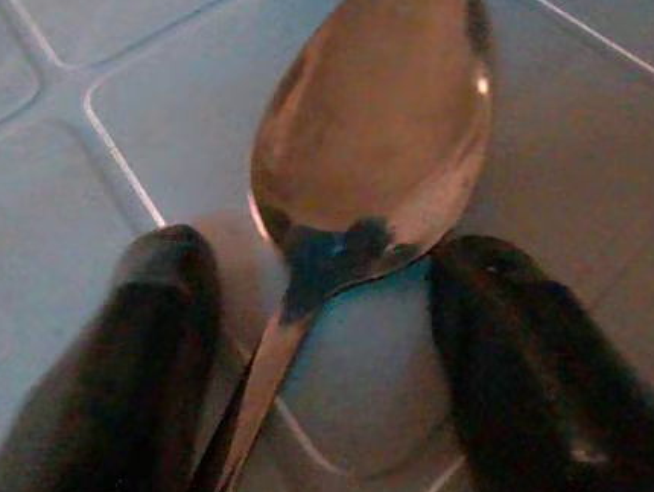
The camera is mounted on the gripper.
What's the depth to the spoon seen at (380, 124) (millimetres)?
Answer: 109 millimetres
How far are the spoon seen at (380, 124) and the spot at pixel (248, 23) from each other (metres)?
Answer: 0.042 metres
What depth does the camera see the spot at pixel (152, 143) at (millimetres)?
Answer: 111 millimetres
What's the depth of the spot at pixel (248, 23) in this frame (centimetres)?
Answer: 12.9 centimetres
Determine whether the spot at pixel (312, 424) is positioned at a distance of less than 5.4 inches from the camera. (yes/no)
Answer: Yes
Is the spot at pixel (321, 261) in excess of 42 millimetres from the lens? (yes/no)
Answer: Yes
